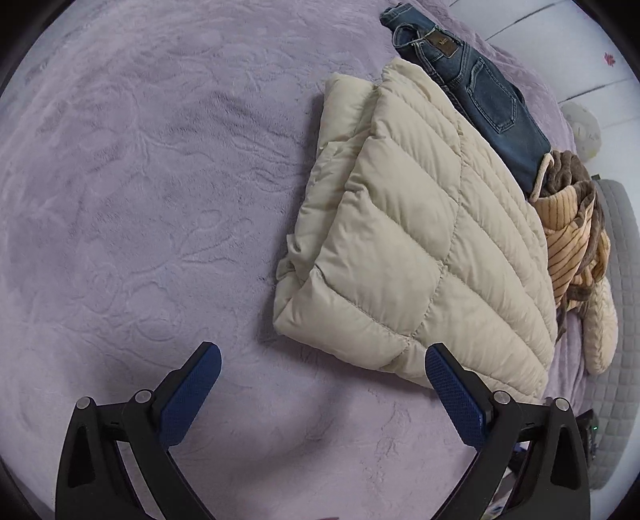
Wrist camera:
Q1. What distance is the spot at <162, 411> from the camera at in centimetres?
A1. 5.6 cm

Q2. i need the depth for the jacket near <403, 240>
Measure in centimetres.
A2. 12.8 cm

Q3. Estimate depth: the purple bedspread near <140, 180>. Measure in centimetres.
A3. 11.4 cm

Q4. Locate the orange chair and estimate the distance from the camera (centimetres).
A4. no orange chair visible

